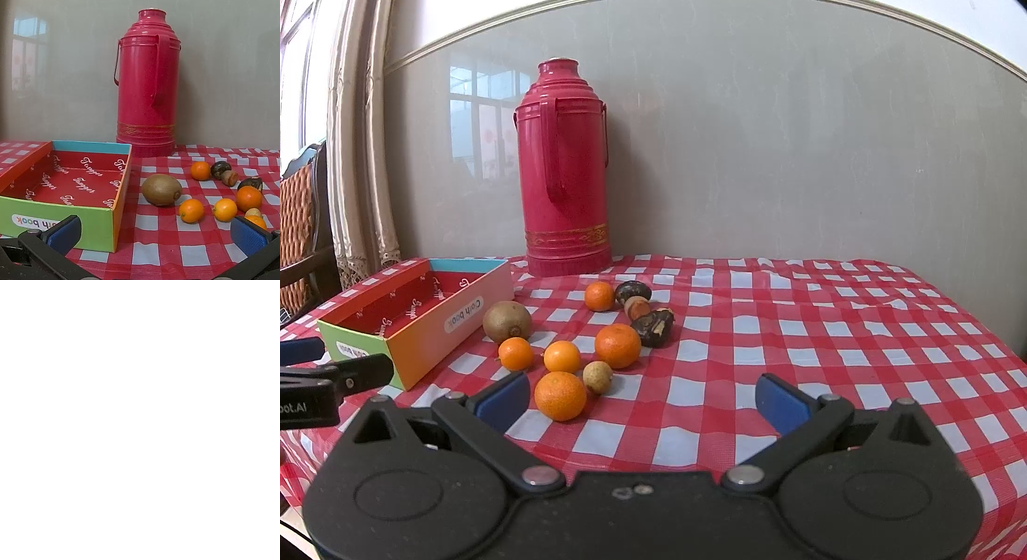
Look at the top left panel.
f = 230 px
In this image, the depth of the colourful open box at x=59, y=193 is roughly 35.1 cm.
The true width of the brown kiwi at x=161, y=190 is 6.1 cm.
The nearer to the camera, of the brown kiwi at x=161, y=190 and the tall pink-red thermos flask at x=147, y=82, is the brown kiwi.
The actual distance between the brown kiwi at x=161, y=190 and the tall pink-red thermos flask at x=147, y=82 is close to 26.6 cm.
